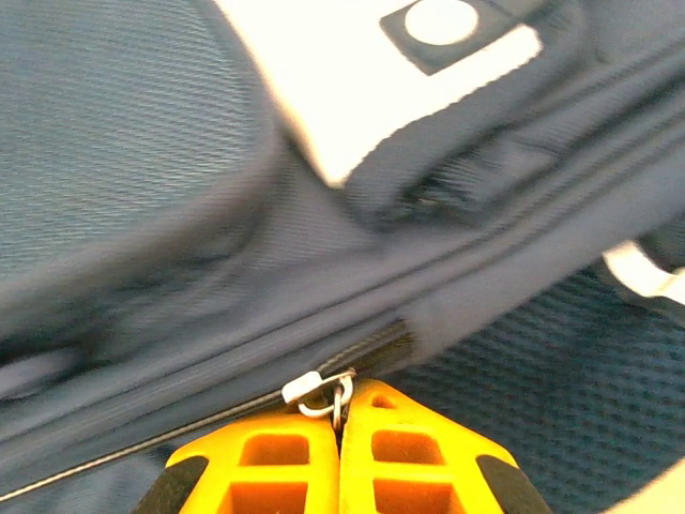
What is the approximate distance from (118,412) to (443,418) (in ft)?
0.191

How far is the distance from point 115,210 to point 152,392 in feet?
0.111

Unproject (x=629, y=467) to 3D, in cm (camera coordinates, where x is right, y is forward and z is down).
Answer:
(6.8, 9.8, 5.0)

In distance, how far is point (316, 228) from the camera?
0.271 ft

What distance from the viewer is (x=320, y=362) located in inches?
3.07

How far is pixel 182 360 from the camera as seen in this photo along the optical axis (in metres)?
0.075

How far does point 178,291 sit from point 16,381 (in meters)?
0.033

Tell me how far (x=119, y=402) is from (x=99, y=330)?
14mm

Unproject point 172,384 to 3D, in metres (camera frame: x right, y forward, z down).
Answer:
(-0.030, 0.074, 0.023)

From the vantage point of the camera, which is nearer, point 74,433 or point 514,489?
point 514,489

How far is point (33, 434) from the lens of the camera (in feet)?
0.245

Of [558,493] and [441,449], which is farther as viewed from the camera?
[558,493]

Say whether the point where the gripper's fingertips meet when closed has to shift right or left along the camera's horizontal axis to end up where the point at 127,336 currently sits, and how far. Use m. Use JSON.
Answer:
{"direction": "left", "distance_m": 0.041}

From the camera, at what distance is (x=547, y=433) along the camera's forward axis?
0.105 meters

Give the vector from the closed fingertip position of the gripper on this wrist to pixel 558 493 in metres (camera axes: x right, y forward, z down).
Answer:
(0.051, 0.006, 0.023)

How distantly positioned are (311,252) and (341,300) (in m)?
0.011

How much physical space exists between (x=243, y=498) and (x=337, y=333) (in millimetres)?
31

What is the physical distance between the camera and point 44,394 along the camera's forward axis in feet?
0.254

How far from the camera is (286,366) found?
0.077 metres

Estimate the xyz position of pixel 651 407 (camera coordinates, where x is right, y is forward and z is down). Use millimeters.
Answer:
(74, 100, 36)

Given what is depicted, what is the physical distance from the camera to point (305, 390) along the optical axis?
0.074 m

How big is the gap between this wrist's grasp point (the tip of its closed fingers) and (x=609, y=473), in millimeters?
66

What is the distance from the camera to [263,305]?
79 mm

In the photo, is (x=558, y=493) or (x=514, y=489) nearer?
(x=514, y=489)
